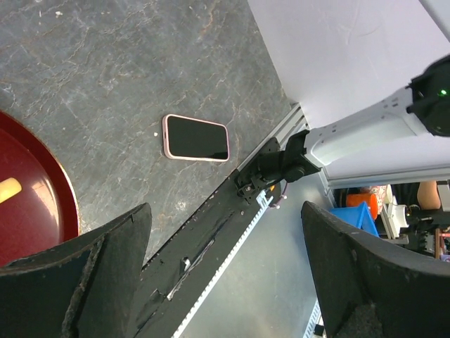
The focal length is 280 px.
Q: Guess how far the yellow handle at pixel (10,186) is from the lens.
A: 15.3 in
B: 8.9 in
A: B
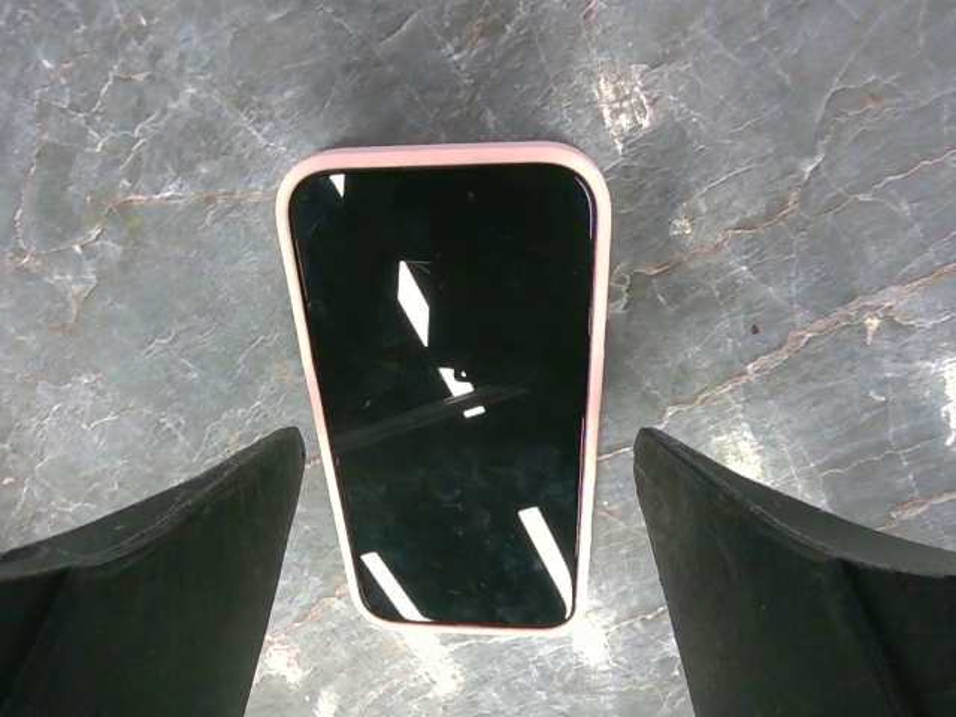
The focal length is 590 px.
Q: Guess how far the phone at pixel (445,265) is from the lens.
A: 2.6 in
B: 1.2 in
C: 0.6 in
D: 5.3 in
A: D
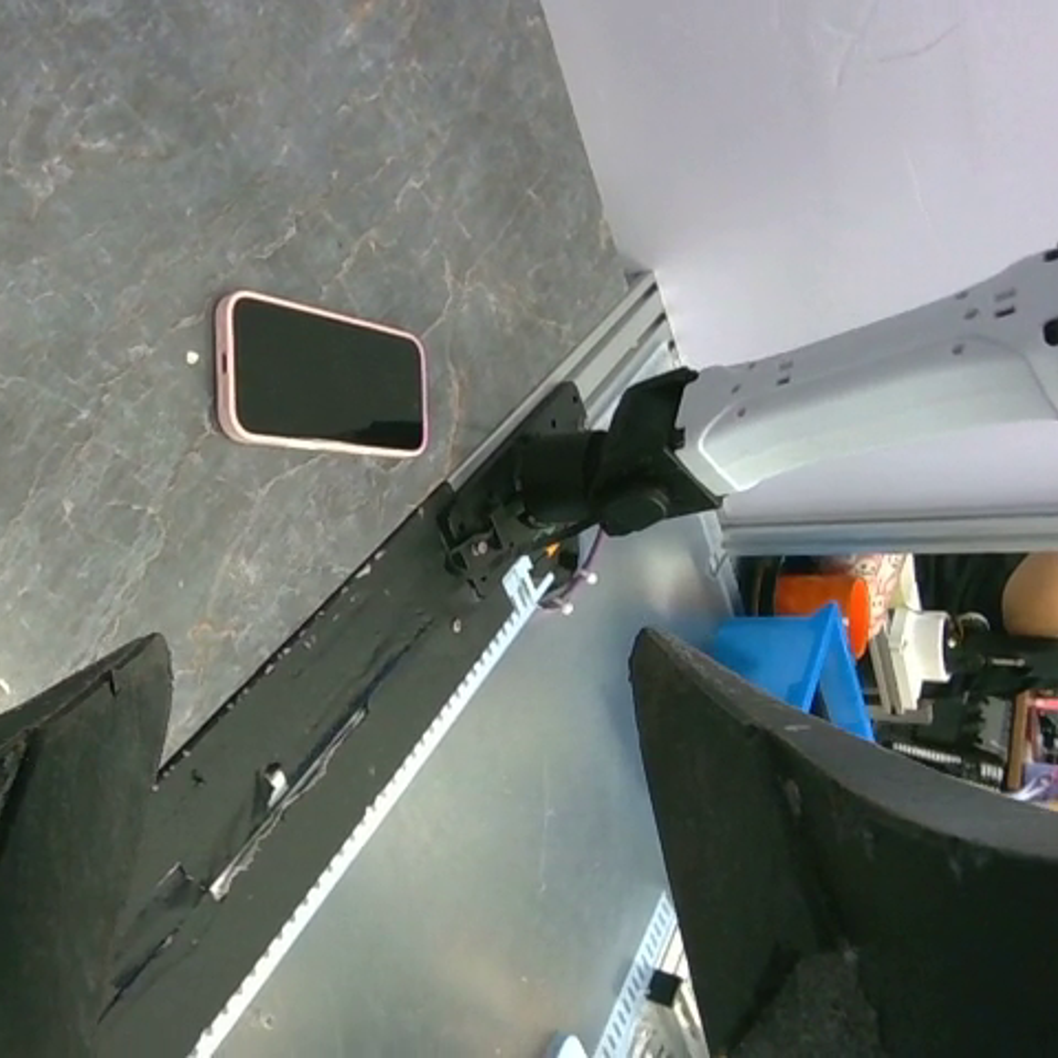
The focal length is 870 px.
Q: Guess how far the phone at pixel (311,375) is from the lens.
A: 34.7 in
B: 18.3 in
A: B
